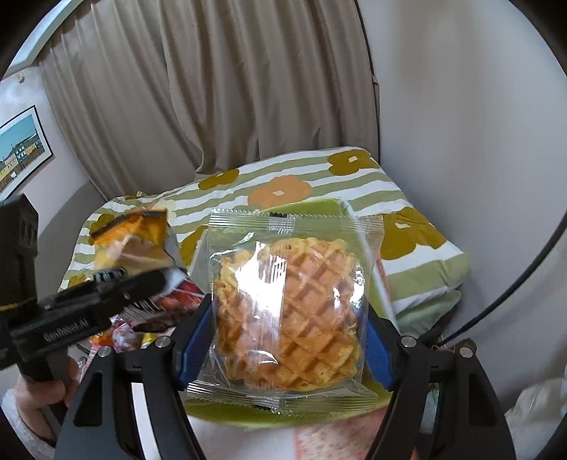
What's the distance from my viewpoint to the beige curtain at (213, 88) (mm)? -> about 1017 mm
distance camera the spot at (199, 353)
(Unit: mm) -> about 77 mm
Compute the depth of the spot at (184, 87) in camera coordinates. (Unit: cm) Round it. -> about 92 cm
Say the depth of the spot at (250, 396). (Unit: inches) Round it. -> about 4 in
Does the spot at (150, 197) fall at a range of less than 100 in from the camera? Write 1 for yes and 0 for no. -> 1
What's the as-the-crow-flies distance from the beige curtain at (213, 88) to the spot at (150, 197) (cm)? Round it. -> about 93 cm
